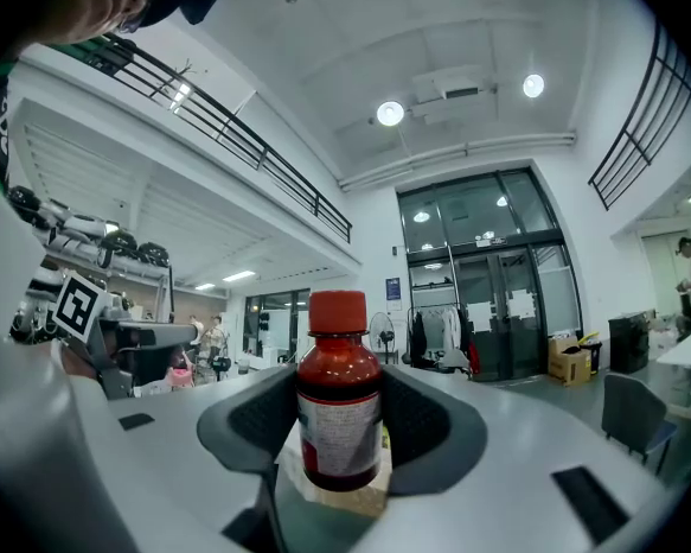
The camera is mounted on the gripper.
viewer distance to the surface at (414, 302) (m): 3.80
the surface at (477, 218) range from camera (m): 3.60
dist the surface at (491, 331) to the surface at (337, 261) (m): 3.40
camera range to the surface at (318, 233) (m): 2.85
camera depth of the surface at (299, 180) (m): 3.04
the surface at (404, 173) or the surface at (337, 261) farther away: surface at (404, 173)
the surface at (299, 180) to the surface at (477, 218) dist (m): 3.98
